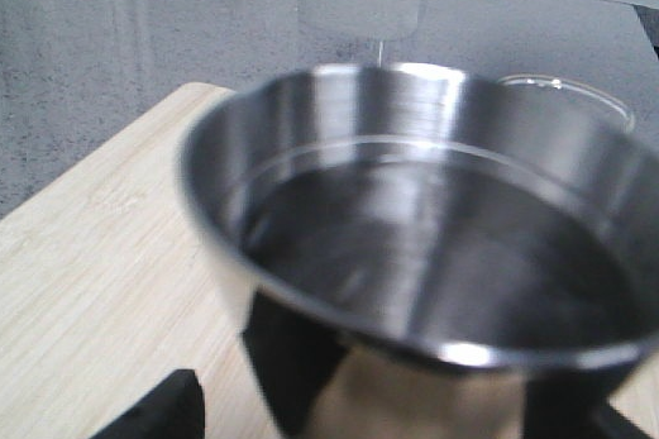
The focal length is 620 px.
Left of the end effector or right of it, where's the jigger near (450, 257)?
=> right
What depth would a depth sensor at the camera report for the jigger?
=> 11.5 centimeters
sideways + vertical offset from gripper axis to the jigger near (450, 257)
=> right by 1.4 centimeters, up by 2.8 centimeters
